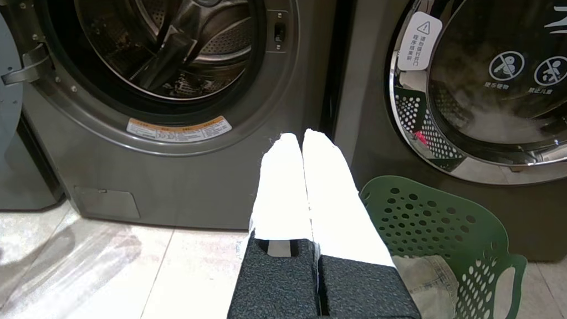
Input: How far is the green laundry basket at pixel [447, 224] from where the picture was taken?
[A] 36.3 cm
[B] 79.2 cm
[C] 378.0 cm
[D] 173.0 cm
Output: [B]
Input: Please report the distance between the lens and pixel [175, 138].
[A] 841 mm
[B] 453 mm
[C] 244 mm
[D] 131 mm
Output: [A]
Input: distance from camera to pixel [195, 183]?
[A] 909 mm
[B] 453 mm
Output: [A]
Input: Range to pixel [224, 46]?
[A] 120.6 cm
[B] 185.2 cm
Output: [A]
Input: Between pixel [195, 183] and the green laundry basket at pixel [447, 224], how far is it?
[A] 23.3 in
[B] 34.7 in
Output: [A]
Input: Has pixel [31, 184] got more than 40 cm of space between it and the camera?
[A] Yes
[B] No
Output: [A]
